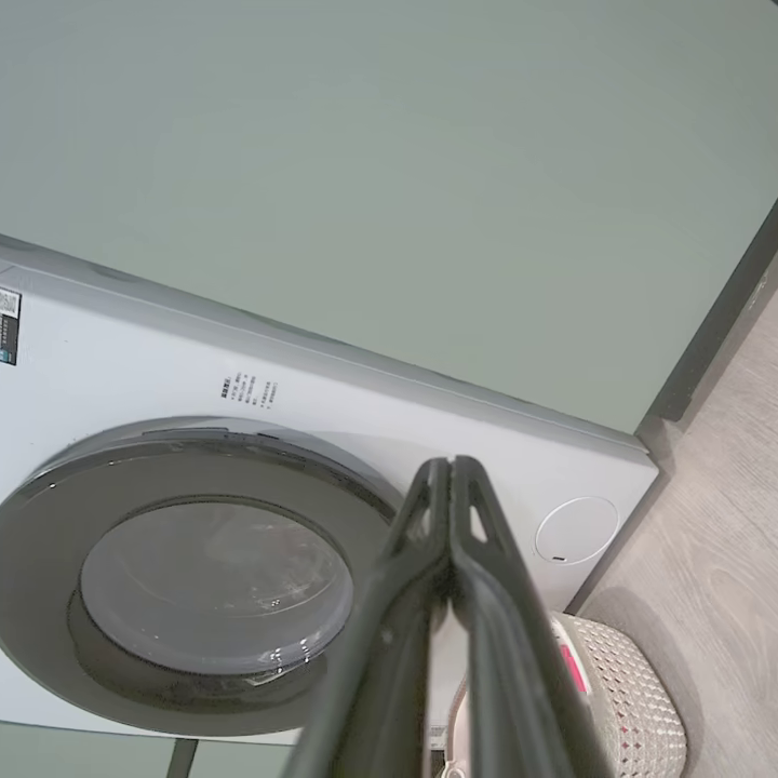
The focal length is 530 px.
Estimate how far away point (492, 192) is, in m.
0.487
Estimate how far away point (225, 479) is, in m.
0.537
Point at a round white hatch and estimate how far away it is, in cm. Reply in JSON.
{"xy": [577, 528], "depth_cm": 70.0}
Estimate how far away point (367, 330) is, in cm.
52.7
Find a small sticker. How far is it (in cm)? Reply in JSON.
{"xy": [3, 323], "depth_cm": 44.9}
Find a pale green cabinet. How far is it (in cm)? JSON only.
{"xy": [297, 162], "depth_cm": 44.4}
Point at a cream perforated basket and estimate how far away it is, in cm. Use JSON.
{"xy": [639, 708], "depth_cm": 55.5}
